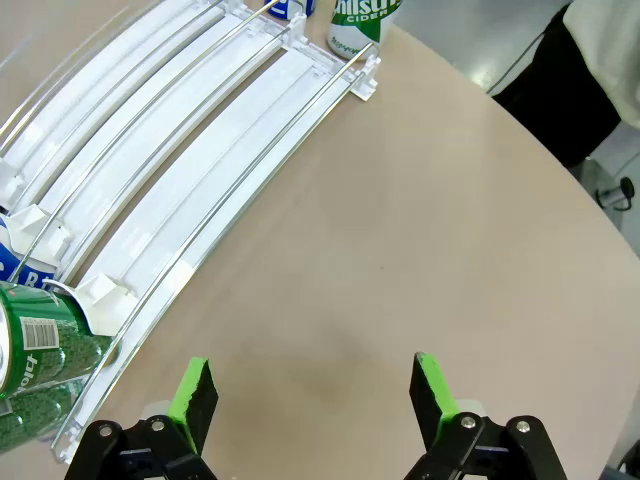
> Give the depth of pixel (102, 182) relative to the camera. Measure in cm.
24.0 cm
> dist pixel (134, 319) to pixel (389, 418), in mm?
197 mm
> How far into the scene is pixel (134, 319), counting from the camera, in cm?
22.4 cm
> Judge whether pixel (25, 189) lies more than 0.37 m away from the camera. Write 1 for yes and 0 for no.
0
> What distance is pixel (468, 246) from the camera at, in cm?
28.7 cm
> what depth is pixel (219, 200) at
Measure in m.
0.253 m
